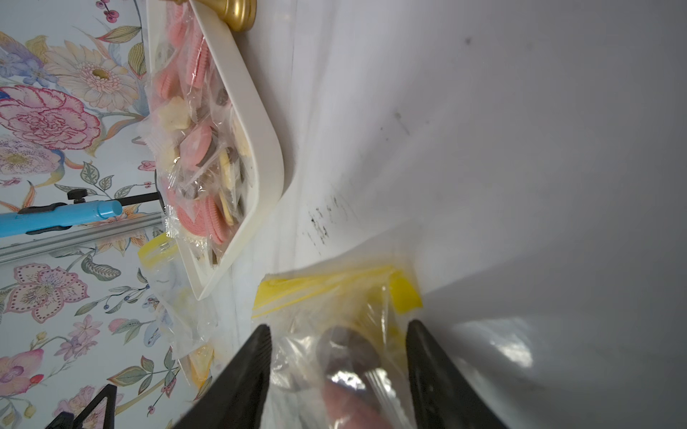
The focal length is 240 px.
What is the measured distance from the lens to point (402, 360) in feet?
0.311

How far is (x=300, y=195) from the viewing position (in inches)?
5.49

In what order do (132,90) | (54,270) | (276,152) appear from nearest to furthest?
(276,152), (132,90), (54,270)

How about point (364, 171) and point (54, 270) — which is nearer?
point (364, 171)

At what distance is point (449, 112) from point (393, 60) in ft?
0.085

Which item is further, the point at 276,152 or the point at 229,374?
the point at 276,152

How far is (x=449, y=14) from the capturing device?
0.065m

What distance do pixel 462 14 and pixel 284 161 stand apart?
10.5cm

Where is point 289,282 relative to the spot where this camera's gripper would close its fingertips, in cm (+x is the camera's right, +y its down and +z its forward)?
(-3.2, -0.2, 6.8)

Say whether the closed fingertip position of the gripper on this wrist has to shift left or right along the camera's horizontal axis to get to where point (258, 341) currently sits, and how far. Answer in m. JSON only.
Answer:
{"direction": "left", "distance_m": 0.027}

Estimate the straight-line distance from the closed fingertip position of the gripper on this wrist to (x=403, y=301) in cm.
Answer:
3.0

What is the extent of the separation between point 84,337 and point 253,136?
939mm

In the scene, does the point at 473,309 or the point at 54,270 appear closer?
the point at 473,309

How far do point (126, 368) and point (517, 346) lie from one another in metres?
0.972

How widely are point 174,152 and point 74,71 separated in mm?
406

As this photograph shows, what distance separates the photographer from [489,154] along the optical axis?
0.066m

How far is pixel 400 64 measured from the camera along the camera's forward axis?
0.078 meters

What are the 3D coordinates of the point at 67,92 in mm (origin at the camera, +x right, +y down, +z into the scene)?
(-481, -189, 430)

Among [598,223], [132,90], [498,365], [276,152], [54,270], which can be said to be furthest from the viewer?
[54,270]

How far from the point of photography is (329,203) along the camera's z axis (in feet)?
0.400

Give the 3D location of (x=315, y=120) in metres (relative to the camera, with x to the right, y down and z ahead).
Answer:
(-0.010, -0.038, 0.114)

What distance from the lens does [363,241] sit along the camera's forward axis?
0.362 feet

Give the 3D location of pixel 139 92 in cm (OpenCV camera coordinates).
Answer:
(-40.1, -21.5, 49.1)

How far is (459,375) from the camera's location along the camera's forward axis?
0.069 m

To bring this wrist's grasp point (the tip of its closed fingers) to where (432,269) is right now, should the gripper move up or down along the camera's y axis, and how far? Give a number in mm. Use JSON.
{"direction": "up", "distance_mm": 29}

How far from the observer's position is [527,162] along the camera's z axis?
60mm

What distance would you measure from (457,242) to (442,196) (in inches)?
0.58
